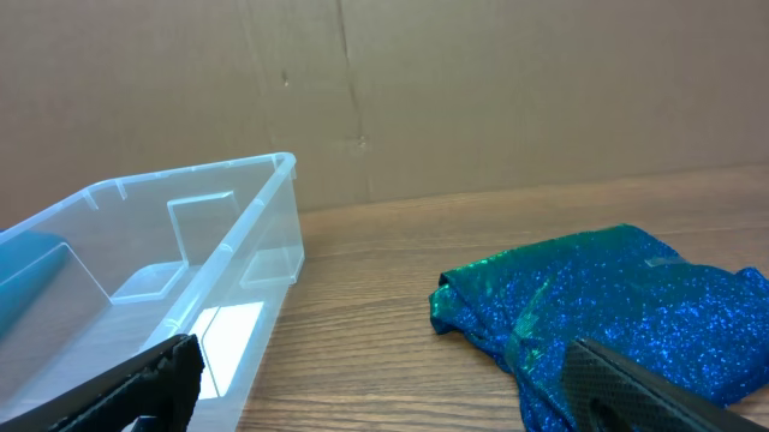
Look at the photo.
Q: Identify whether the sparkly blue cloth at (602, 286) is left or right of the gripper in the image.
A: right
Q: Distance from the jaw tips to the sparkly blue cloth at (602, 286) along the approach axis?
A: around 194 millimeters
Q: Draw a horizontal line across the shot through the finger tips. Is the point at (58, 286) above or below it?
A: above
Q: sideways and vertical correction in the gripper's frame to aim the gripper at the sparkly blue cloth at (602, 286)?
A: 180 millimeters to the right, 114 millimeters down
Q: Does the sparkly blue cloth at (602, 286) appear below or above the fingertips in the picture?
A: above
